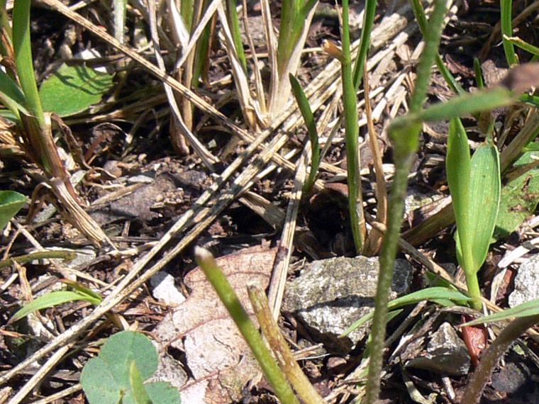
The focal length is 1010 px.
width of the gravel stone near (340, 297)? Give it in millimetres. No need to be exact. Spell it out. eighteen millimetres
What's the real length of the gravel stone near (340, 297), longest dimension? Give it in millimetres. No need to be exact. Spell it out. twenty-six millimetres
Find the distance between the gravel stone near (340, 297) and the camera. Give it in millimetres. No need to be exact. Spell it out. two hundred three millimetres
